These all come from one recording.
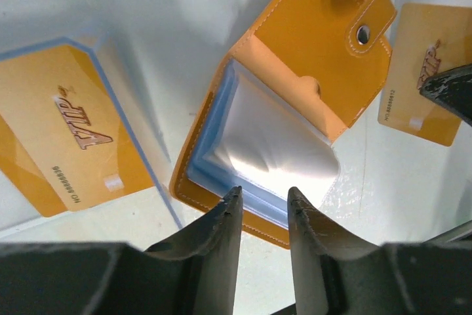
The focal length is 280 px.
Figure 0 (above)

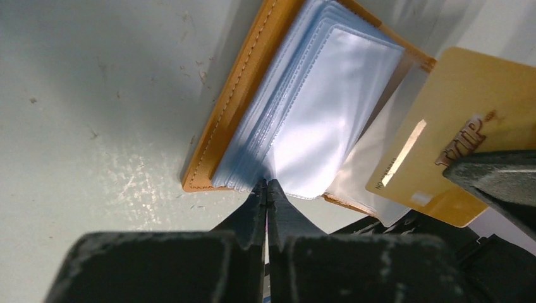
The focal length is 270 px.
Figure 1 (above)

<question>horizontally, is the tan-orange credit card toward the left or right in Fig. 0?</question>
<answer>right</answer>
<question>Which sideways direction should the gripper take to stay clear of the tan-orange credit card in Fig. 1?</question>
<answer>left</answer>
